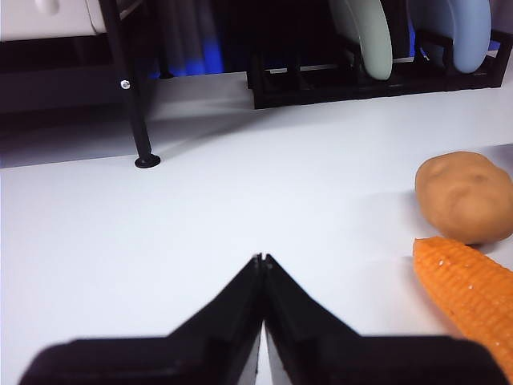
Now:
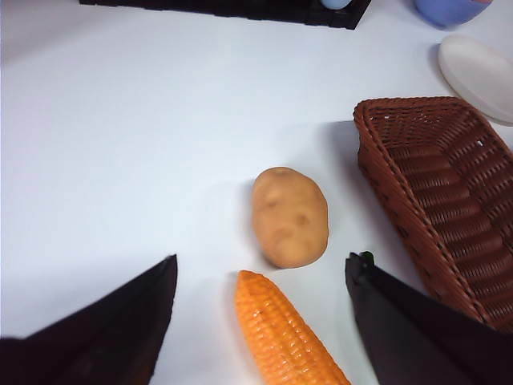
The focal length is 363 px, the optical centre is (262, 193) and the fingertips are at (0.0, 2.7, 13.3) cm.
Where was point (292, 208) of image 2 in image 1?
[463, 170]
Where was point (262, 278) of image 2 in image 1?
[442, 238]
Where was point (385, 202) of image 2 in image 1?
out of view
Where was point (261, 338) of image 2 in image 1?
[454, 283]
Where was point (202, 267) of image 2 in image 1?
[371, 253]
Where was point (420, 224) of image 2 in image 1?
out of view
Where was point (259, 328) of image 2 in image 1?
[449, 273]
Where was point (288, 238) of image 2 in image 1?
[466, 196]
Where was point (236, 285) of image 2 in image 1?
[413, 251]
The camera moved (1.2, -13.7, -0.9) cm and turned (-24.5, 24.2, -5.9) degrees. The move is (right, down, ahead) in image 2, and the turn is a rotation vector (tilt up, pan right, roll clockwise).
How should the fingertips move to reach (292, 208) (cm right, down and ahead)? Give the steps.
In image 1: (463, 170)
Lens distortion: small
Without the rotation = (463, 170) rotated by (24.5, -24.2, 5.9) degrees = (311, 26)
Shift in y = 26 − 208 = -182 px
Pixels from centre = 26 − 193 = -167 px
Depth = (focal length × move down − pixels from centre × move ahead) ÷ shift = (363 × (-13.7) − (-167) × (-0.9)) ÷ (-182) = (-4973.1 − 150.3) ÷ (-182) = -5123.4 ÷ (-182) = 28.2 cm
Right of the camera = (x − centre x) × depth ÷ focal length = (292 − 262) × 28.2 ÷ 363 = 2.3 cm
Down from the camera = (y − centre y) × depth ÷ focal length = (208 − 193) × 28.2 ÷ 363 = 1.2 cm
From the fingertips = (right, down, depth) − fingertips = (2.3, 1.2, 28.2) − (0.0, 2.7, 13.3) = (2.3, -1.5, 14.9) cm
Between the fingers? no
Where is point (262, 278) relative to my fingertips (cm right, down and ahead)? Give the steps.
In image 1: (442, 238)
Lens distortion: small
Without the rotation = (442, 238) rotated by (24.5, -24.2, 5.9) degrees = (280, 90)
Shift in y = 90 − 278 = -188 px
Pixels from centre = 90 − 193 = -103 px
Depth = (focal length × move down − pixels from centre × move ahead) ÷ shift = (363 × (-13.7) − (-103) × (-0.9)) ÷ (-188) = (-4973.1 − 92.7) ÷ (-188) = -5065.8 ÷ (-188) = 26.9 cm
Right of the camera = (x − centre x) × depth ÷ focal length = (262 − 262) × 26.9 ÷ 363 = 0.0 cm
Down from the camera = (y − centre y) × depth ÷ focal length = (278 − 193) × 26.9 ÷ 363 = 6.3 cm
From the fingertips = (right, down, depth) − fingertips = (0.0, 6.3, 26.9) − (0.0, 2.7, 13.3) = (0.0, 3.6, 13.6) cm
Between the fingers? no
